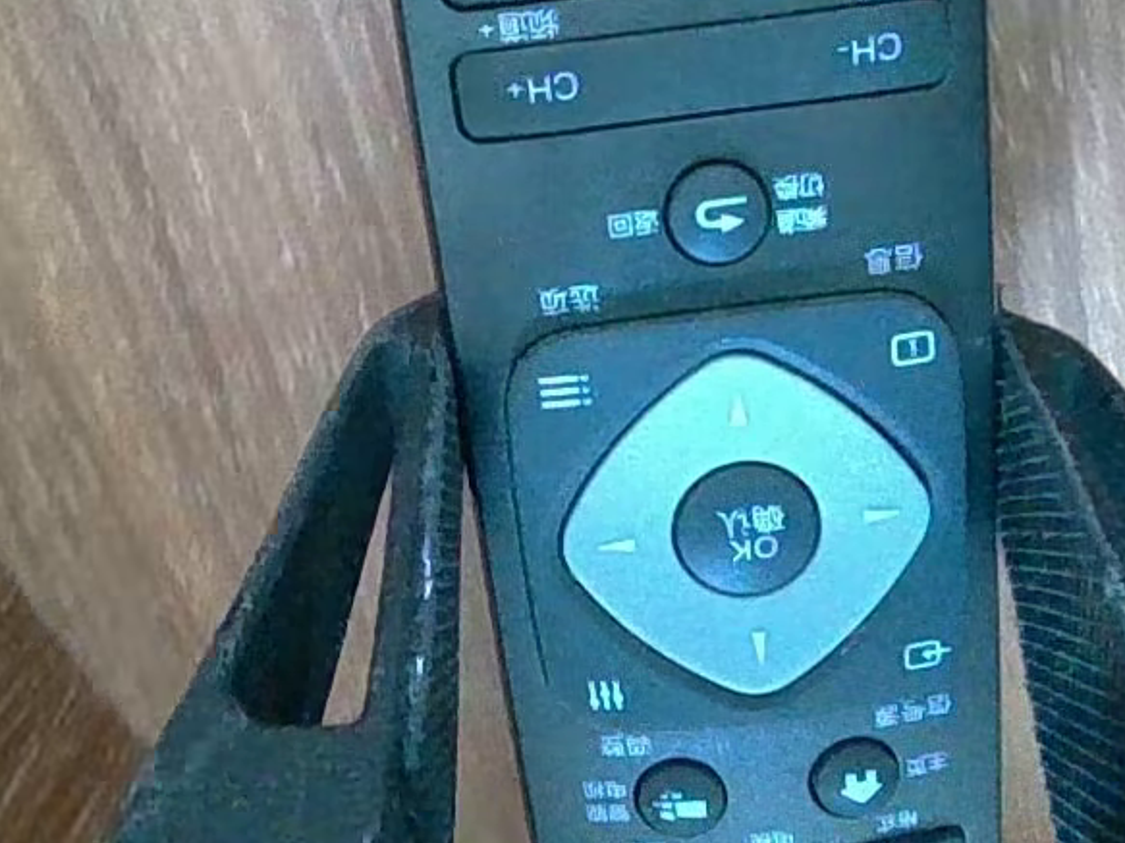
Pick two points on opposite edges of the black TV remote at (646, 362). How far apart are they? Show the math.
Physical span ≈ 4.6 cm
Opposite edges: (460, 370), (991, 350)
Span in pixels = √((991 - 460)² + (370 - 350)²) = 531 px
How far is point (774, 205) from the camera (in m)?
0.104
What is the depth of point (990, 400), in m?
0.109
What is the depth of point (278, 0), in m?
0.132
